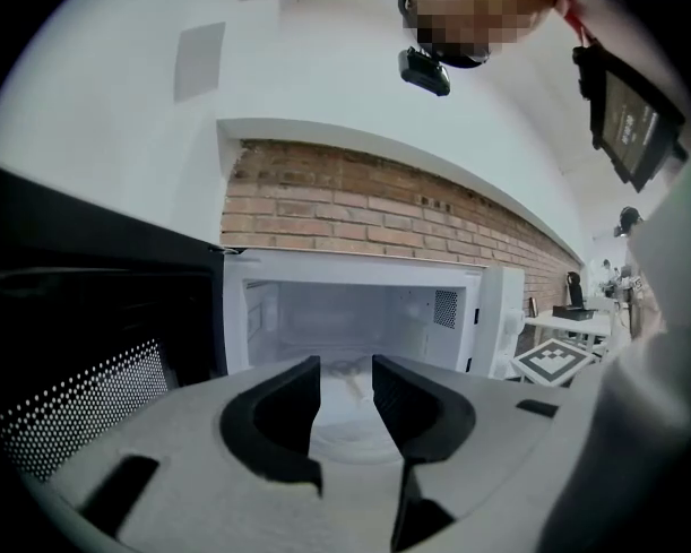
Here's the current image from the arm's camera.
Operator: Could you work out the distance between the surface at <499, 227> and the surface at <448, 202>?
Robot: Close to 434 mm.
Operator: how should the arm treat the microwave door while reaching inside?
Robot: Keep clear, don't bump it
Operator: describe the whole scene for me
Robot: A gripper with black jaws points at the open cavity of a white microwave, whose dark door is swung out to the left. Behind it is a strip of exposed brick set in a white wall. Off to the right there's a white table with dark items on it and a board with a black and white marker pattern.
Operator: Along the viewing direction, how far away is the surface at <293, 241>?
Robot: Around 505 mm.
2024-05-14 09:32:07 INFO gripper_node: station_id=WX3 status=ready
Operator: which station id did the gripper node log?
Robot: WX3
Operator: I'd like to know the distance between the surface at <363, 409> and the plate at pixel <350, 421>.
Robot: Around 26 mm.
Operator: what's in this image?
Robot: A wrist-camera view of a two-jaw gripper in front of an open white microwave, with a brick wall behind it.
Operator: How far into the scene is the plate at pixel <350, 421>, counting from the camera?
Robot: Around 191 mm.
